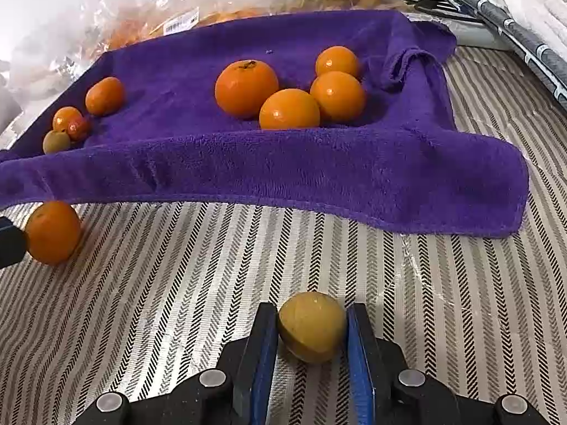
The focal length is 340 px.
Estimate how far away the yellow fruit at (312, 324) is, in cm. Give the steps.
Actual size ≈ 2.5 cm
Endpoints: (312, 290), (312, 363)
Apparent size = 363 - 290 = 73 px
Depth = focal length · actual size / apparent size = 340 · 2.5 / 73 = 11.6 cm
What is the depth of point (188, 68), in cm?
29.9
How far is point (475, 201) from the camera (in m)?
0.141
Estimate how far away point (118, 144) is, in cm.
16.6
